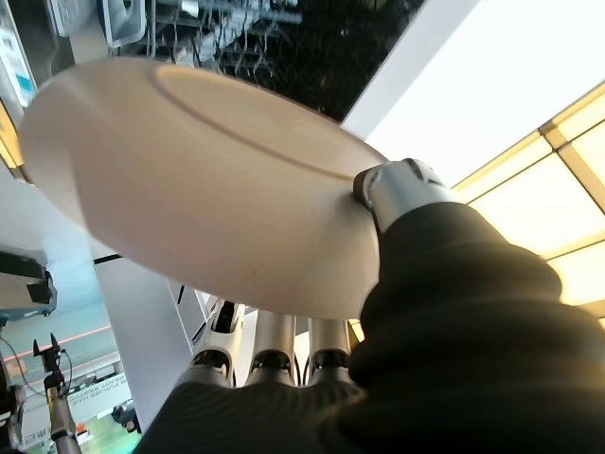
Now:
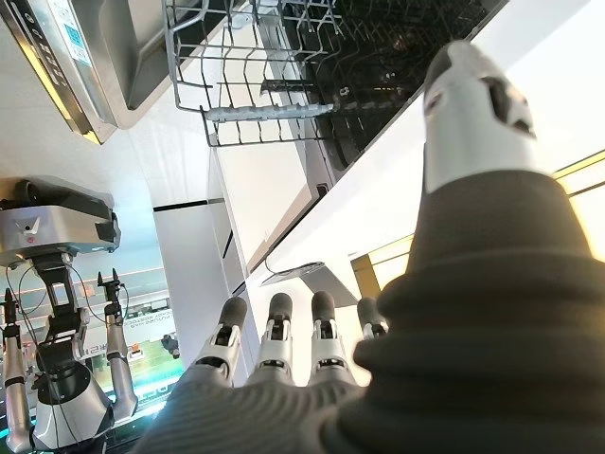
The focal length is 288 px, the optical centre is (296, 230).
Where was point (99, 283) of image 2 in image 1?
[36, 353]
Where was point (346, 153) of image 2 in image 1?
hidden
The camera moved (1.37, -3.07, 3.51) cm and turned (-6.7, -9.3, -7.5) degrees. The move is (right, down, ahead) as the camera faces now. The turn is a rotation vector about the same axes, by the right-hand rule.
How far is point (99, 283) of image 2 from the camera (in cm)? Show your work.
In image 1: (36, 353)
Lens distortion: small
Corrected for the turn = (36, 353) rotated by (6.7, 9.3, 7.5) degrees = (108, 277)
Parallax in x = 108 - 99 = 9 px, too small to triangulate
Depth ≈ 167.7 cm
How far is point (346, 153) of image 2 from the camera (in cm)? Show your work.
In image 1: hidden, so can't triangulate
Depth ≈ 56.3 cm
